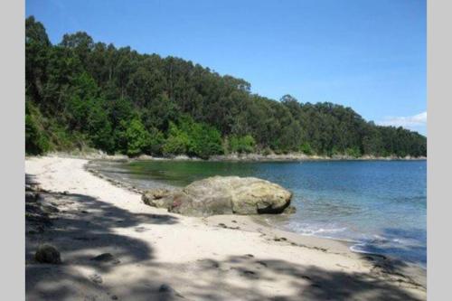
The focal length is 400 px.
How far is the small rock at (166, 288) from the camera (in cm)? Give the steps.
Endpoints: (158, 289), (173, 289)
Physical size ≈ 23.9 cm
Size in pixels = 173 − 158 = 15 px
Depth = focal length × physical size / size in pixels = 400 × 23.9 / 15 = 637.3 cm
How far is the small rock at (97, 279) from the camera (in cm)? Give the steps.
Endpoints: (90, 276), (103, 281)
Physical size ≈ 22.6 cm
Size in pixels = √((103 − 90)² + (281 − 276)²) = 14 px
Depth = focal length × physical size / size in pixels = 400 × 22.6 / 14 = 645.7 cm
